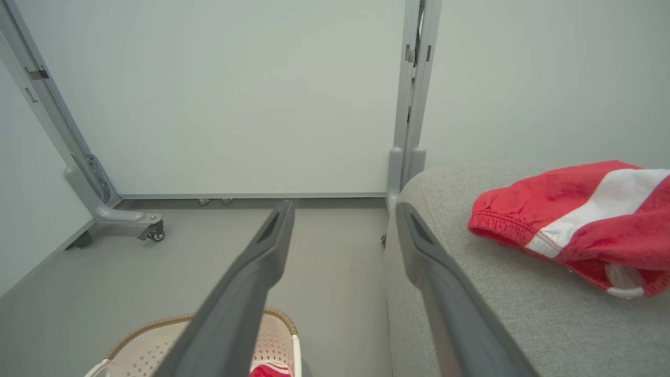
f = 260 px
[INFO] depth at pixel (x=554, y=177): 0.243 meters
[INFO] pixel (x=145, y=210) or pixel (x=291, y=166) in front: Pixel (x=291, y=166)
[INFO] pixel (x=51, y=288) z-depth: 0.659 meters
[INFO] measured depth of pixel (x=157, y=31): 0.602 meters
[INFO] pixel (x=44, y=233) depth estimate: 0.621 meters
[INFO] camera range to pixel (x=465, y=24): 0.574 meters
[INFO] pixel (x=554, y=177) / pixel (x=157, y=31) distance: 0.821 meters
